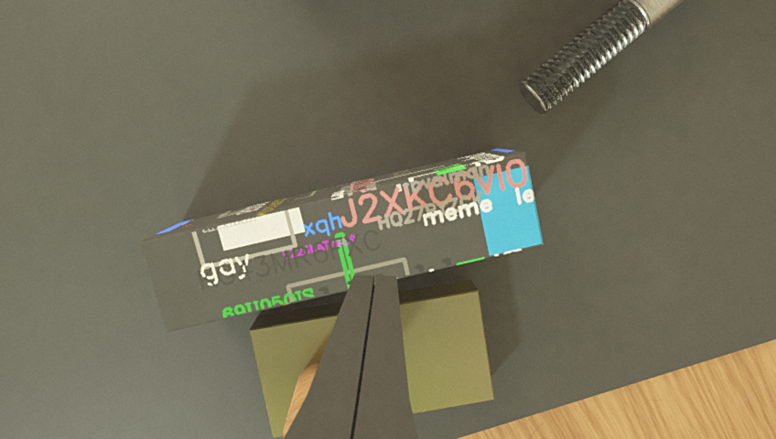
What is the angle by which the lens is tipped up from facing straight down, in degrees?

9

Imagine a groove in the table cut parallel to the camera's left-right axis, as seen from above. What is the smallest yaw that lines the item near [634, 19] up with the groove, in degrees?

40

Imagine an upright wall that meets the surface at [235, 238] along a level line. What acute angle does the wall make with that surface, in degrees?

90

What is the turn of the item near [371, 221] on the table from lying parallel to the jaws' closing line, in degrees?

14

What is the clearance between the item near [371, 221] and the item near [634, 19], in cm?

1.9

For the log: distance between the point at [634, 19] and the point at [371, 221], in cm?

12.4

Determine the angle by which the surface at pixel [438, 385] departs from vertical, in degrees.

90

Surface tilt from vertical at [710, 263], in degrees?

90

